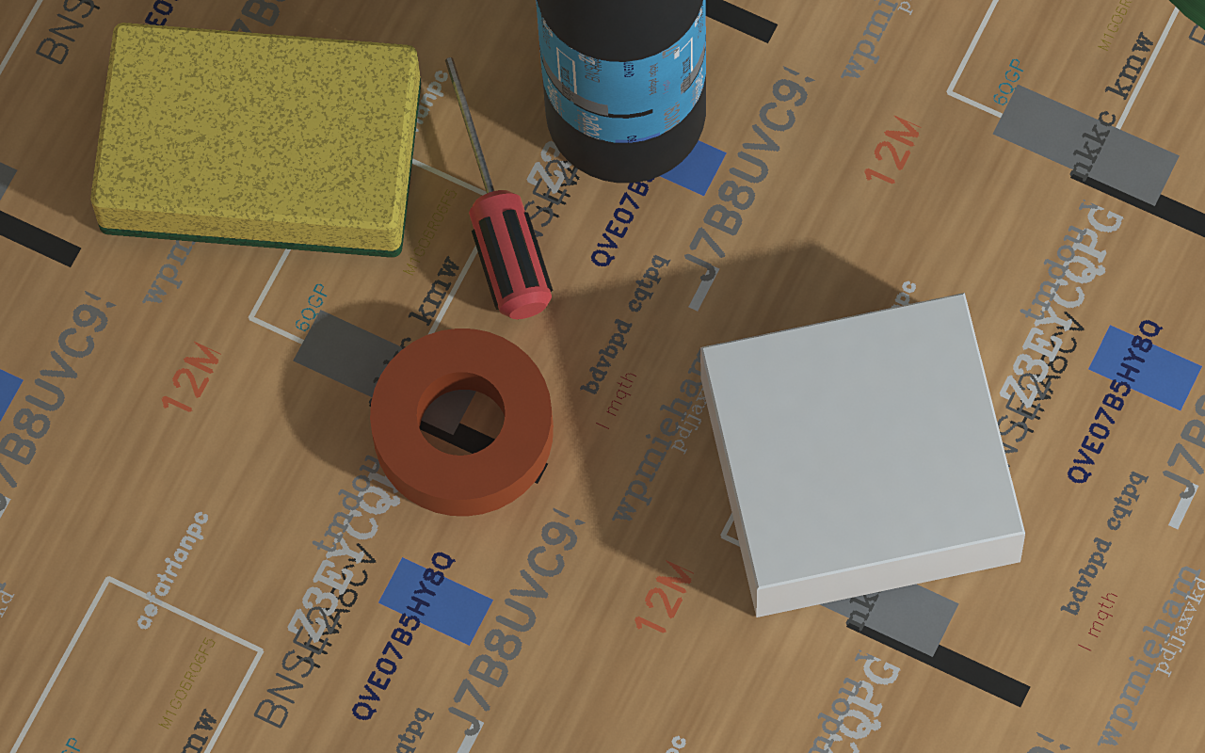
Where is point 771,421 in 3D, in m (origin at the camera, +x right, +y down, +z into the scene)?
(0.060, 0.016, 1.913)

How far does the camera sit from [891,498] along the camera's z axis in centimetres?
190.3

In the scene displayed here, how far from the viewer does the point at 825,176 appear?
198.2 cm

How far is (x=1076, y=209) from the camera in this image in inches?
77.77

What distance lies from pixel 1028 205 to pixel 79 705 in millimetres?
394

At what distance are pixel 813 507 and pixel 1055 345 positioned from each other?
0.397 ft

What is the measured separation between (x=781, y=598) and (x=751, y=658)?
2.7cm

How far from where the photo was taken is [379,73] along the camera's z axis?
77.40 inches

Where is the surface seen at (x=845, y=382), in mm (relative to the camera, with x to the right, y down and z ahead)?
(87, 2, 1918)

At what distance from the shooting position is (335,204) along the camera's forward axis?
194.9 cm

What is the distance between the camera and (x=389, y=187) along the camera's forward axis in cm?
195.1

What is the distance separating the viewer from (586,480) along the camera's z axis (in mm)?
1944

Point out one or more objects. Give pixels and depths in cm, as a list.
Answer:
- screwdriver (505,236): 195.4 cm

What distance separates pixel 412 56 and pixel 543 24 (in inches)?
3.81

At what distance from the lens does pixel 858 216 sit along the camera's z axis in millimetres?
1976
